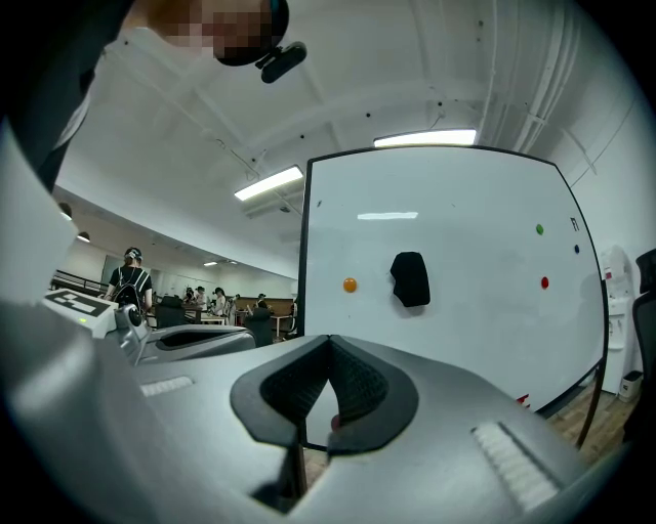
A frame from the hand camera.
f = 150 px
(1) For this image, is the point at (396, 281) less than 0.57 m away from the camera? Answer yes or no.
Solution: yes
(2) Distance of the point at (391, 121) from the lens (m)?
Solution: Looks like 1.79 m.
(3) Work out how far the point at (351, 233) is from the camera's viewpoint. [m]
Solution: Somewhere near 0.39 m.
(4) What distance is the point at (208, 154) from the camera at (m)?
Solution: About 2.15 m.
(5) the camera and the point at (305, 146) less than 1 m apart? Answer yes or no.
Solution: no
(6) Looking at this photo, what's the depth of the point at (285, 138) (m)?
Solution: 2.18 m.
(7) What distance is the point at (268, 166) from the camera at (m)?
Solution: Maybe 2.75 m.
(8) From the point at (391, 121), how far is the point at (396, 281) (m)?
Solution: Roughly 2.73 m.
